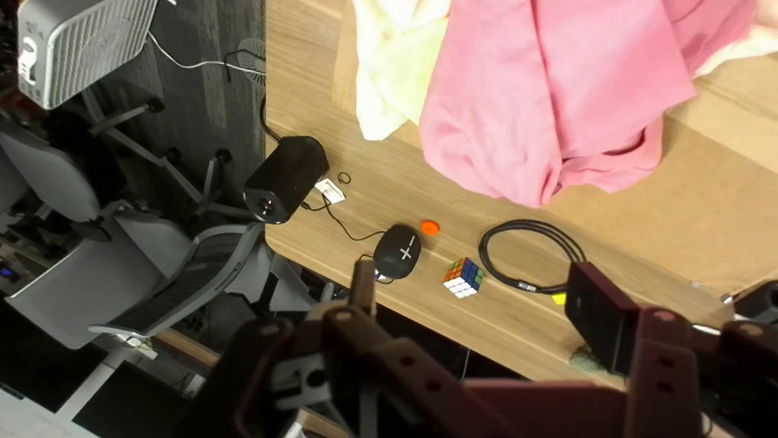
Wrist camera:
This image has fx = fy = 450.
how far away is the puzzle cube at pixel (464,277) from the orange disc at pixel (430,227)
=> 5.2 in
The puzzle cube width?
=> 3.2 in
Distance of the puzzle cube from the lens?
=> 38.8 in
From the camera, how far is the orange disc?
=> 38.4 in
